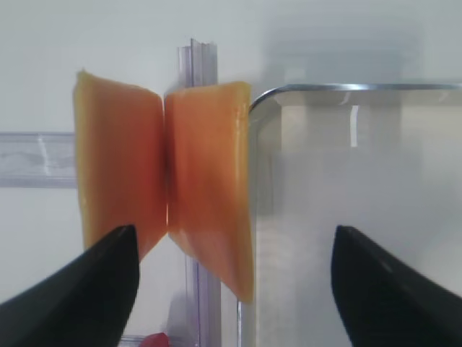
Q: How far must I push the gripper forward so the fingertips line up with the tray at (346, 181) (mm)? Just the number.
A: 86
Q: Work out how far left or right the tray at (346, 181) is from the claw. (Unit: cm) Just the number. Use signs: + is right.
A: 6.7
